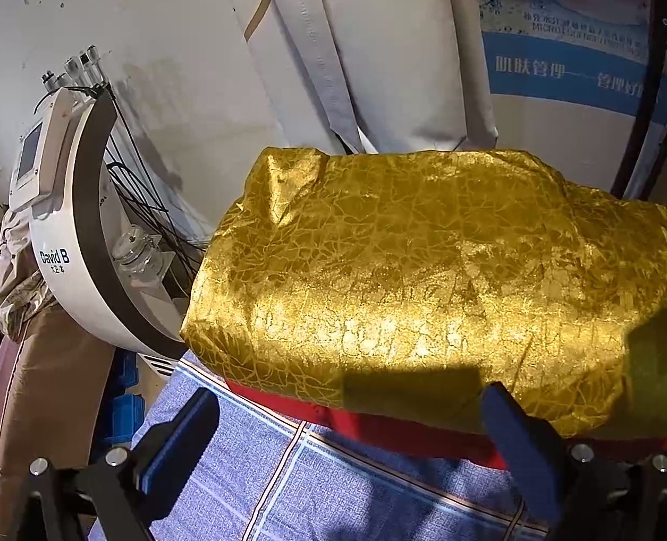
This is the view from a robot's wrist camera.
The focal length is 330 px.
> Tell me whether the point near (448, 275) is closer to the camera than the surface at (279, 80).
Yep.
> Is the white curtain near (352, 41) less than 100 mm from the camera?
Nope.
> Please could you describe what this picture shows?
A gripper is held over a shiny gold, cushion-like bundle with red along its lower edge, lying on a blue checked cloth beside a white curved machine.
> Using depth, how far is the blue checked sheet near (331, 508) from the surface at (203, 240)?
About 1135 mm.
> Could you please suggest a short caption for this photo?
Shiny gold bundle on blue checked cloth
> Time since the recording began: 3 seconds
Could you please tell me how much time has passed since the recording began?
3 seconds
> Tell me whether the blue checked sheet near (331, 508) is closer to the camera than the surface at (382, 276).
Nope.
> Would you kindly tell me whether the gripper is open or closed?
The gripper is open.
